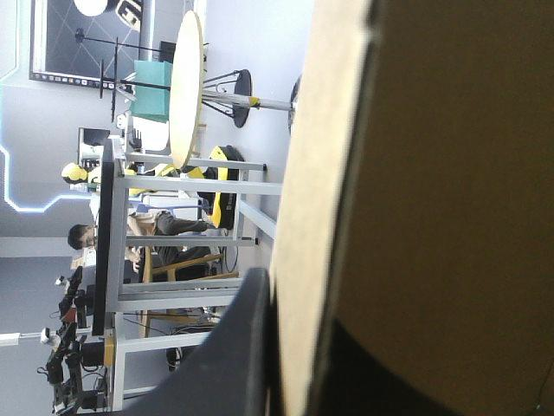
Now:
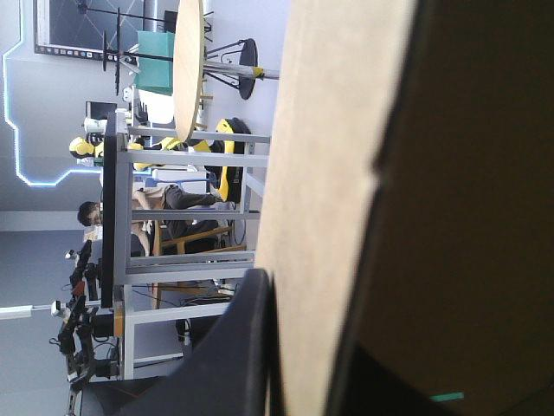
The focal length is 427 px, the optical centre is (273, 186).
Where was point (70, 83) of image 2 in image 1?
[64, 110]
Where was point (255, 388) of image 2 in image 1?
on the gripper
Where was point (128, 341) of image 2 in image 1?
[118, 370]
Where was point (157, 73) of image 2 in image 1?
[152, 101]
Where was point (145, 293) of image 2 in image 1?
[136, 321]
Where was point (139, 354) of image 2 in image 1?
[129, 384]
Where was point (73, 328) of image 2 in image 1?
[62, 357]
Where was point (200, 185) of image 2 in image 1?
[192, 211]
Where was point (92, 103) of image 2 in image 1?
[85, 130]
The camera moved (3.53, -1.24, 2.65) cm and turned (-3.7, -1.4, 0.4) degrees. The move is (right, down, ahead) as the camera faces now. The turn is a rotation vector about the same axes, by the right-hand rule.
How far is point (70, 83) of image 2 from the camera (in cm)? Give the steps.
Same point in image 1: (64, 110)
Lens distortion: small
Without the rotation = (64, 110) rotated by (3.7, 1.4, -0.4) degrees = (73, 84)
Shift in x = 73 - 70 = 3 px, too small to triangulate
Estimated depth ~ 552.7 cm
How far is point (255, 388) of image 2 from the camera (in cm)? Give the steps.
Same point in image 1: it moves with the camera, so can't triangulate
Estimated depth ~ 6.5 cm
